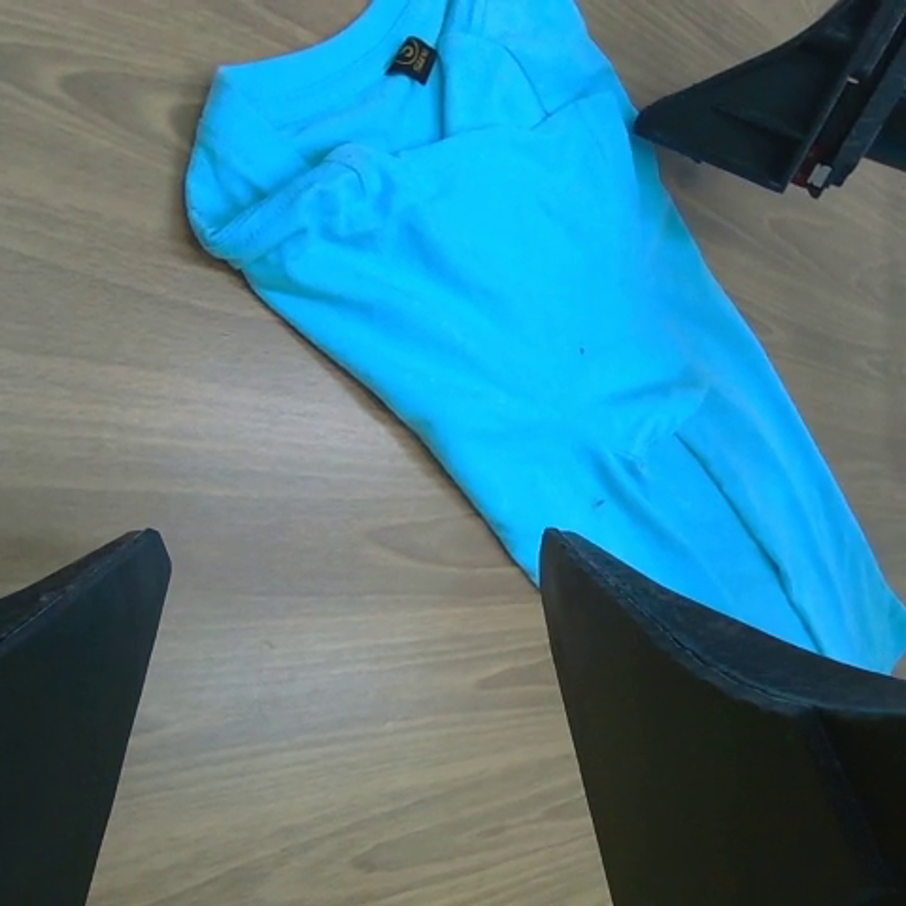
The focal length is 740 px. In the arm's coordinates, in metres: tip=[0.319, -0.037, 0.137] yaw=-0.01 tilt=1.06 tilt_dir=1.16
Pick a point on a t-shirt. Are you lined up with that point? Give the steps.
T-shirt: pixel (427, 184)
Going straight down, the gripper lands at: (157, 524)
Error right in the image ~ 0.108 m
Error up in the image ~ 0.139 m
Image right, in the arm's axes = (cos(yaw), sin(yaw)) = (cos(-0.01), sin(-0.01)) = (1.000, -0.010)
Image up, in the arm's axes = (-sin(yaw), cos(yaw)) = (0.010, 1.000)
Move = error right * image right + error up * image up = 0.108 * (1.000, -0.010) + 0.139 * (0.010, 1.000) = (0.109, 0.138) m
Target = tip + move = (0.319, -0.037) + (0.109, 0.138) = (0.428, 0.101) m
Distance to move = sqrt(0.109**2 + 0.138**2) = 0.176 m
Lined up (within 0.02 m)? 0.176 >= 0.02, so no
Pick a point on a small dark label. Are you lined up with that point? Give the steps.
Small dark label: pixel (416, 57)
Going straight down, the gripper lands at: (157, 524)
Error right in the image ~ 0.098 m
Error up in the image ~ 0.189 m
Image right, in the arm's axes = (cos(yaw), sin(yaw)) = (cos(-0.01), sin(-0.01)) = (1.000, -0.010)
Image up, in the arm's axes = (-sin(yaw), cos(yaw)) = (0.010, 1.000)
Move = error right * image right + error up * image up = 0.098 * (1.000, -0.010) + 0.189 * (0.010, 1.000) = (0.100, 0.188) m
Target = tip + move = (0.319, -0.037) + (0.100, 0.188) = (0.419, 0.151) m
Distance to move = sqrt(0.100**2 + 0.188**2) = 0.213 m
Lined up (within 0.02 m)? 0.213 >= 0.02, so no
